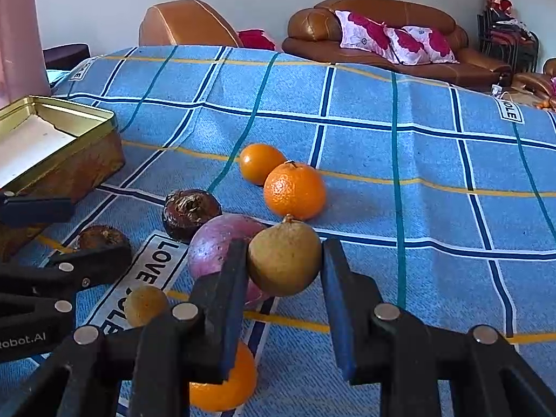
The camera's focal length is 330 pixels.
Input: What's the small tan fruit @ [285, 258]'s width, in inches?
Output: 1.1 in.
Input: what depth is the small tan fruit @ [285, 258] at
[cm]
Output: 10.5 cm.
